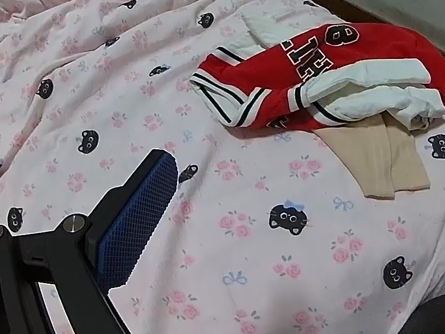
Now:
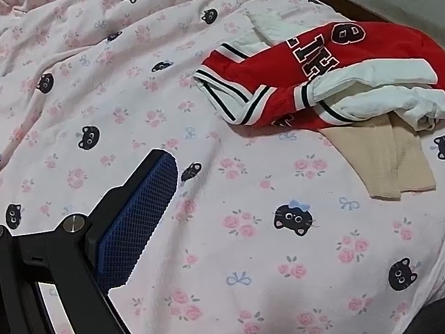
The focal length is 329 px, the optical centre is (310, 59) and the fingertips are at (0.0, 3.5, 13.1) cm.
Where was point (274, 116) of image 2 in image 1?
[269, 118]
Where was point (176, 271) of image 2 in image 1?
[173, 271]
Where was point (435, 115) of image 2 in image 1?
[428, 115]
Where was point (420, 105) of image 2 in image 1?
[413, 105]
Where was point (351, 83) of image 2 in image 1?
[344, 84]
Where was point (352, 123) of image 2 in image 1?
[346, 123]
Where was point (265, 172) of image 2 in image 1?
[260, 173]
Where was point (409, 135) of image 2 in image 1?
[403, 135]
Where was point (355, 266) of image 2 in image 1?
[350, 266]
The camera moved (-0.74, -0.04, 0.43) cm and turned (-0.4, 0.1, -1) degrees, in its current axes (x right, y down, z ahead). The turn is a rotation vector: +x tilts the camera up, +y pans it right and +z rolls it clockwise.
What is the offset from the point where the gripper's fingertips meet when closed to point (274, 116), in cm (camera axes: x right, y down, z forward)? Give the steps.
Match in image 1: (269, 118)
Lens distortion: small
Corrected for the turn = (269, 118) rotated by (0.4, -0.1, 1) degrees = (267, 115)
Disparity in x = 267 − 274 = -7 px, too small to triangulate
Depth ≈ 33.4 cm
Right of the camera = (x − centre x) × depth ÷ focal length = (274 − 310) × 33.4 ÷ 329 = -3.7 cm
Down from the camera = (y − centre y) × depth ÷ focal length = (116 − 59) × 33.4 ÷ 329 = 5.8 cm
Offset = (right, down, depth) − fingertips = (-3.7, 5.8, 33.4) − (0.0, 3.5, 13.1) = (-3.7, 2.3, 20.3) cm
Would closing now pinch that exact spot? no
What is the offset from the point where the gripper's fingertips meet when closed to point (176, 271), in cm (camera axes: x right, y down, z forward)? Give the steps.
Match in image 1: (173, 271)
Lens distortion: too large to triangulate
Depth ≈ 21.2 cm
Right of the camera ≈ -11.0 cm
Down from the camera ≈ 17.3 cm
Offset = (right, down, depth) − fingertips = (-11.0, 17.3, 21.2) − (0.0, 3.5, 13.1) = (-11.0, 13.8, 8.1) cm
Would closing now pinch that exact spot? no
